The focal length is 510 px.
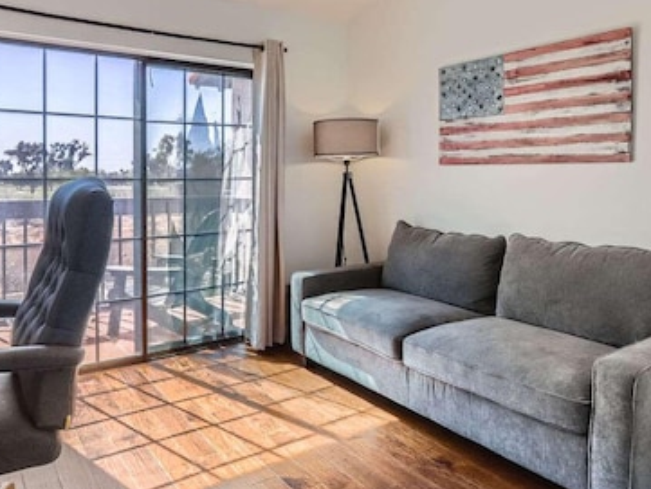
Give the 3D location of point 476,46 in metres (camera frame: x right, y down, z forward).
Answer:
(0.95, -1.25, 3.11)

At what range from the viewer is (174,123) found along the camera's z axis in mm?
3378

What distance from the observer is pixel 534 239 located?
2.81 m

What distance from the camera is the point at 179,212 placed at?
3474 millimetres

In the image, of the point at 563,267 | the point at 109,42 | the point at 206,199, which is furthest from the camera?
the point at 206,199

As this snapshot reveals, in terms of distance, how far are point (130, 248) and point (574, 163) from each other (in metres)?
2.69

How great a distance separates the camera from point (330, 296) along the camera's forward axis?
3.20 meters

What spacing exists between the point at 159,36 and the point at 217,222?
1308 millimetres

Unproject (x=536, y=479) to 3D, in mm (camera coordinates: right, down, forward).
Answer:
(857, 941, 2209)

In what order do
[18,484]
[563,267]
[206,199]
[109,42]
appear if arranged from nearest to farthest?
[18,484]
[563,267]
[109,42]
[206,199]

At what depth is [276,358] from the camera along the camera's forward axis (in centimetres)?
354

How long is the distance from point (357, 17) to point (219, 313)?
253cm

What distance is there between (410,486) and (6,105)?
9.29 ft

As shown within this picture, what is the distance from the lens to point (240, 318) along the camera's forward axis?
3.89 meters

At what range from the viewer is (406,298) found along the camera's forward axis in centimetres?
309

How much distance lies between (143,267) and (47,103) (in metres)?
1.15

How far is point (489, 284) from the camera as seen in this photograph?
290 cm

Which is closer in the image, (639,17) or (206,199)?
(639,17)

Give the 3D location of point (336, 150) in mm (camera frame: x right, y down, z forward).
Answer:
(73, -666, 3533)

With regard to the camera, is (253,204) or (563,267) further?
(253,204)

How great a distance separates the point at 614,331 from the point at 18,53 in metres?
3.37

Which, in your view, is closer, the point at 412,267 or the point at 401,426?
the point at 401,426

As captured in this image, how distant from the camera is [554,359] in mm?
2072
